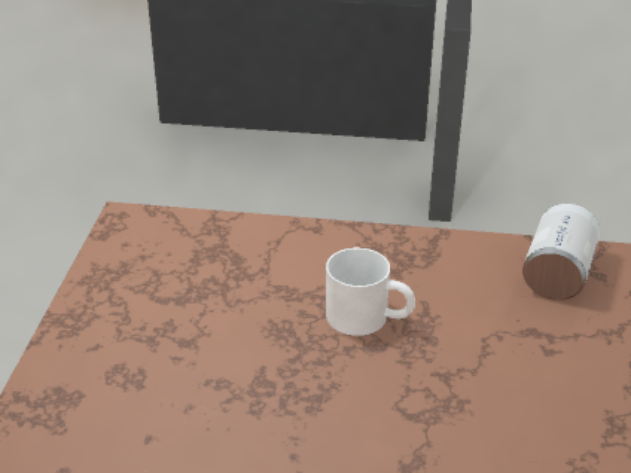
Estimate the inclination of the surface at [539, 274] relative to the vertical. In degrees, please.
0
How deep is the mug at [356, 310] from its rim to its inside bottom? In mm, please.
70
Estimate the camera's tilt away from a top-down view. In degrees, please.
54
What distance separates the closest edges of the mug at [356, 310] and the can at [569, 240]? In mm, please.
151
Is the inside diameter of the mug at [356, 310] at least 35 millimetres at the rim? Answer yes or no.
Yes.
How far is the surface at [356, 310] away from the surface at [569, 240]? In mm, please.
269
